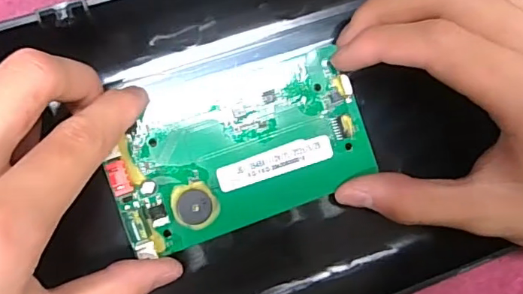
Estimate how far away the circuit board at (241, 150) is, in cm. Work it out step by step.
Edge pixels: (110, 188), (358, 106)
Actual span ~ 10.6 cm
Apparent span = sqrt((358 - 110)**2 + (188 - 106)**2) = 261 px
Focal length ~ 510 px
Depth = focal length * actual span / apparent span = 510 * 10.6 / 261 = 20.7 cm
